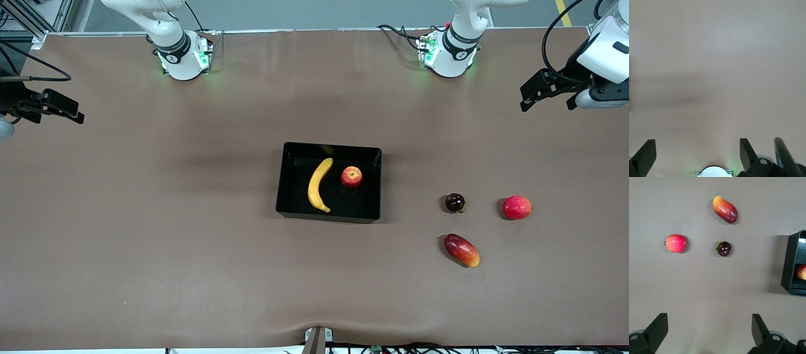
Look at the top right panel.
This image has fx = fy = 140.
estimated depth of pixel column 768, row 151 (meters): 0.708
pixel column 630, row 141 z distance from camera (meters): 0.671
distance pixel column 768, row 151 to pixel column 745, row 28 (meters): 0.577
